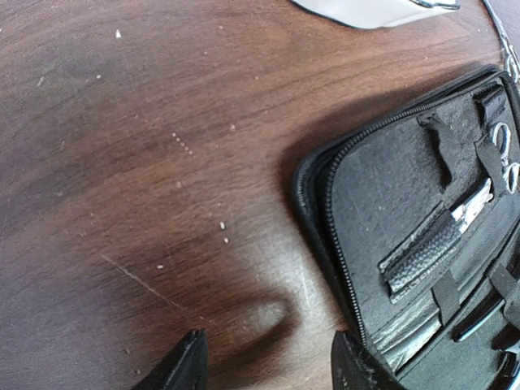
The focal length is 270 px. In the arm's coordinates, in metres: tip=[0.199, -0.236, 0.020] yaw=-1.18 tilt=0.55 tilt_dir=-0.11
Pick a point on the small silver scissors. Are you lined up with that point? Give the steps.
Small silver scissors: pixel (499, 129)
Spot straight below the gripper: (260, 331)
Gap right in the image ≈ 0.166 m
Gap up in the image ≈ 0.107 m
Image right, in the arm's axes = (cos(yaw), sin(yaw)) = (cos(-1.18), sin(-1.18)) = (0.381, -0.925)
Image up, in the arm's axes = (-sin(yaw), cos(yaw)) = (0.925, 0.381)
Move = gap right × image right + gap up × image up = 0.166 × (0.381, -0.925) + 0.107 × (0.925, 0.381) = (0.162, -0.113) m
Goal = tip + move = (0.199, -0.236) + (0.162, -0.113) = (0.361, -0.349) m
Distance to move = √(0.162² + (-0.113)²) = 0.198 m
Lined up (within 0.02 m)? 0.198 ≥ 0.02, so no
